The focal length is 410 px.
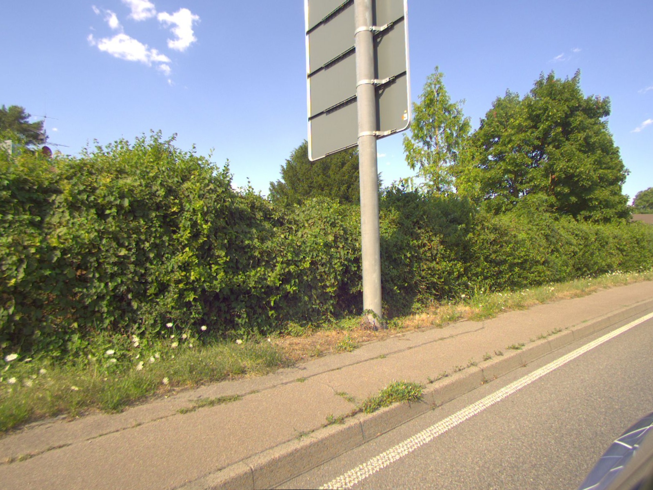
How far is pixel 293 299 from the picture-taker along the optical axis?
6.20 m

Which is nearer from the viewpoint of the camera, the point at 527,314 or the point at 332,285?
the point at 332,285

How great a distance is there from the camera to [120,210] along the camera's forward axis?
4.59 metres

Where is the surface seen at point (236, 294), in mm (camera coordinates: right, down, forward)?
(-1215, 643, 5423)

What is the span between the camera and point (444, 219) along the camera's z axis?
29.9ft

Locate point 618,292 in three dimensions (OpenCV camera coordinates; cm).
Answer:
(802, 124, 1170)

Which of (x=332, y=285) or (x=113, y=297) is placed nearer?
(x=113, y=297)

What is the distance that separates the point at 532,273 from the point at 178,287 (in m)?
10.4

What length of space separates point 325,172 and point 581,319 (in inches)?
504

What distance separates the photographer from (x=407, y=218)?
8207mm

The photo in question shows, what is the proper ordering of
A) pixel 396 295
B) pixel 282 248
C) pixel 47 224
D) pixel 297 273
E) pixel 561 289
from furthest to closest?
pixel 561 289 → pixel 396 295 → pixel 297 273 → pixel 282 248 → pixel 47 224

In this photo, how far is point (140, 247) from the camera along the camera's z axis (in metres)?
4.72

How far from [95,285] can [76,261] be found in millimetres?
320

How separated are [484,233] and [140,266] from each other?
26.1 feet

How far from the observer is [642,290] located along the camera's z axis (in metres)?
12.1

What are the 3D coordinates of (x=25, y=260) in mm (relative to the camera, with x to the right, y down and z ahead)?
(-2950, 148, 3799)

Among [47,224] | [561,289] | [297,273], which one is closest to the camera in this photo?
[47,224]

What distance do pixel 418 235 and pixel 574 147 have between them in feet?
52.8

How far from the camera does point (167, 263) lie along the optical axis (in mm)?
4720

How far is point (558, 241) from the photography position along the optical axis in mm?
13933

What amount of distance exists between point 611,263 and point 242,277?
1733 cm

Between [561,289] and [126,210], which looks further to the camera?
[561,289]

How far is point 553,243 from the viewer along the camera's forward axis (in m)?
13.5
